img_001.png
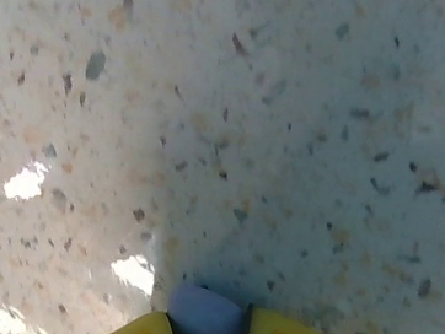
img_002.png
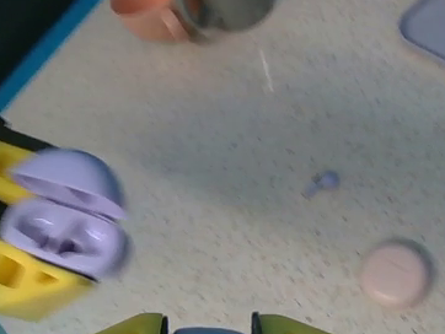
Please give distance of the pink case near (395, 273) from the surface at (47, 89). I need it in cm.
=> 55.0 cm
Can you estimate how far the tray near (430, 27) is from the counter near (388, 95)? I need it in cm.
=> 8.6 cm
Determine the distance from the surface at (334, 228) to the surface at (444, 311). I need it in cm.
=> 10.4 cm
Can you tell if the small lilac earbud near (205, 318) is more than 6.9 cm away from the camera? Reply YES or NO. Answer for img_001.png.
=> YES
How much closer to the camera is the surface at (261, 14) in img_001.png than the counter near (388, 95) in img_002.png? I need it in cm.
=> 38.6 cm
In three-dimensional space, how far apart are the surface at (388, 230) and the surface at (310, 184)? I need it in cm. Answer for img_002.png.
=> 8.1 cm
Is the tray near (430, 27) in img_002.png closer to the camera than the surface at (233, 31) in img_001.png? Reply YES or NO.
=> NO
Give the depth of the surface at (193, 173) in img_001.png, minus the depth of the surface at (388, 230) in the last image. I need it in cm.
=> -31.0 cm
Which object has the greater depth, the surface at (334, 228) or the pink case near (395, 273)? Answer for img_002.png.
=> The surface at (334, 228)
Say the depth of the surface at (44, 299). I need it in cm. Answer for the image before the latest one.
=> 10.3 cm
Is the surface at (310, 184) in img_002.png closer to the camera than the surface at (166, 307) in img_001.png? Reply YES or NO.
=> NO
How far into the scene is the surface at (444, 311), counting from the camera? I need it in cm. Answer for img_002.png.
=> 35.3 cm
